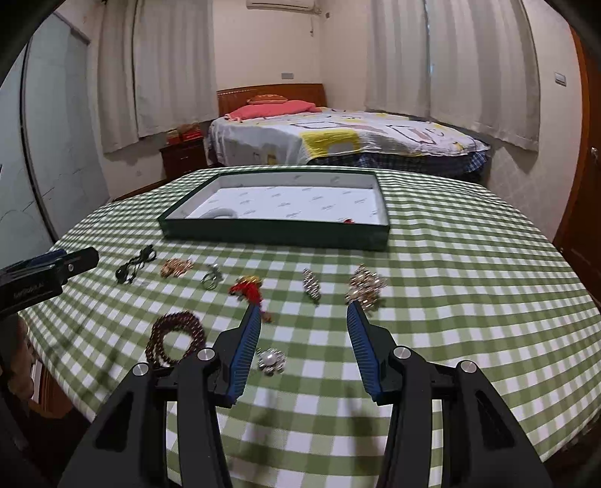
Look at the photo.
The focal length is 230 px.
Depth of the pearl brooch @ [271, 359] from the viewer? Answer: 15.6 cm, roughly.
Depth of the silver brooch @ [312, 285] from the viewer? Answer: 21.6 cm, roughly.
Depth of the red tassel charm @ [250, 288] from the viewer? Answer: 20.9 cm, roughly.
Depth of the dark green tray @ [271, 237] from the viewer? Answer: 28.0 cm, roughly.
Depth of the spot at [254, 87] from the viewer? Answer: 219.3 cm, roughly.
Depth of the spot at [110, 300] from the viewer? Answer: 21.1 cm, roughly.
